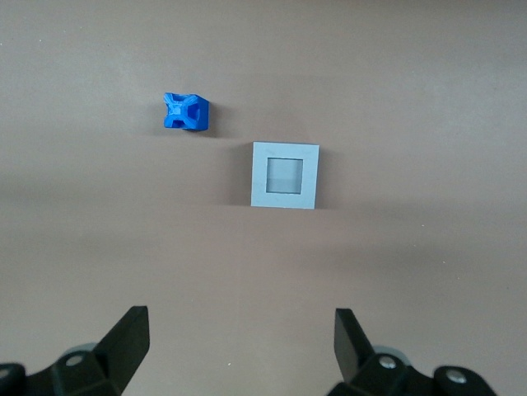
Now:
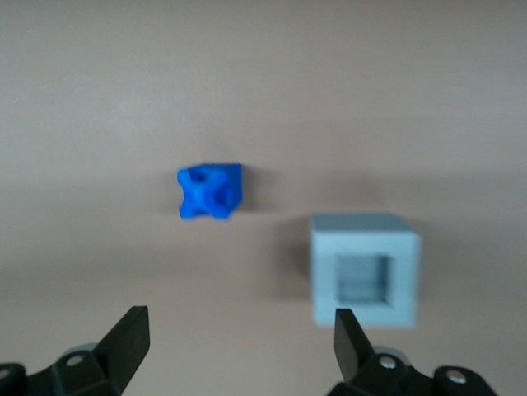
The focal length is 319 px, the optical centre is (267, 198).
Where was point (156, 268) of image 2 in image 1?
[142, 176]
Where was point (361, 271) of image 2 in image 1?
[284, 171]
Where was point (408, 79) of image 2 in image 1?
[327, 49]
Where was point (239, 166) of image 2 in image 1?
[207, 101]
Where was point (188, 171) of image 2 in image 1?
[172, 94]
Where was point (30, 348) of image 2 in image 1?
[38, 236]
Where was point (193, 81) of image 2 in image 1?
[177, 38]
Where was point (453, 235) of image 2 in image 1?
[354, 162]
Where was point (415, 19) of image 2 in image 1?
[332, 8]
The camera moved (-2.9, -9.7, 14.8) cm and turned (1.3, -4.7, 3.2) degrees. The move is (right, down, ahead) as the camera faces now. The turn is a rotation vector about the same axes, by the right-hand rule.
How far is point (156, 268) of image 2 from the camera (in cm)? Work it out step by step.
In image 1: (142, 176)
Lens distortion: small
With the camera's turn undone = (142, 176) rotated by (-1.3, 4.7, -3.2) degrees = (171, 190)
Shift in y = 190 - 268 = -78 px
Pixels from centre = 190 - 198 = -8 px
Depth = (focal length × move down - pixels from centre × move ahead) / shift = (319 × (-9.7) - (-8) × 14.8) / (-78) = (-3094.3 - (-118.4)) / (-78) = -2975.9 / (-78) = 38.2 cm
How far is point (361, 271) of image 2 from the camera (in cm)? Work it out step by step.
In image 1: (284, 171)
Lens distortion: small
With the camera's turn undone = (284, 171) rotated by (-1.3, 4.7, -3.2) degrees = (309, 176)
Shift in y = 176 - 271 = -95 px
Pixels from centre = 176 - 198 = -22 px
Depth = (focal length × move down - pixels from centre × move ahead) / shift = (319 × (-9.7) - (-22) × 14.8) / (-95) = (-3094.3 - (-325.6)) / (-95) = -2768.7 / (-95) = 29.1 cm
